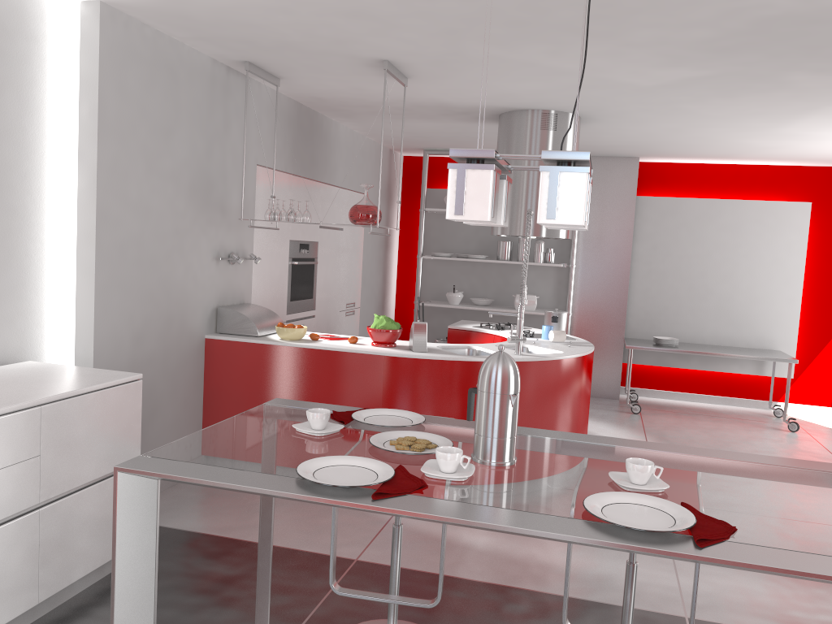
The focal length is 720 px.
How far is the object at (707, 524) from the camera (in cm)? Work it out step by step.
Opposite edges: (680, 503), (736, 530)
Physical size ≈ 12.1 cm
Size in pixels = sqrt((736 - 680)^2 + (530 - 503)^2) = 62 px
Depth = focal length * physical size / size in pixels = 720 * 12.1 / 62 = 140.5 cm
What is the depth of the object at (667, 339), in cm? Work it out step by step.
Opposite edges: (652, 338), (678, 340)
Physical size ≈ 26.0 cm
Size in pixels = sqrt((678 - 652)^2 + (340 - 338)^2) = 26 px
Depth = focal length * physical size / size in pixels = 720 * 26.0 / 26 = 720.0 cm
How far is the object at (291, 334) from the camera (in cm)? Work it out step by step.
Opposite edges: (275, 330), (307, 330)
Physical size ≈ 20.2 cm
Size in pixels = 307 - 275 = 32 px
Depth = focal length * physical size / size in pixels = 720 * 20.2 / 32 = 454.5 cm
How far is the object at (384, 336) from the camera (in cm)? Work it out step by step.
Opposite edges: (367, 329), (402, 331)
Physical size ≈ 22.2 cm
Size in pixels = sqrt((402 - 367)^2 + (331 - 329)^2) = 35 px
Depth = focal length * physical size / size in pixels = 720 * 22.2 / 35 = 456.7 cm
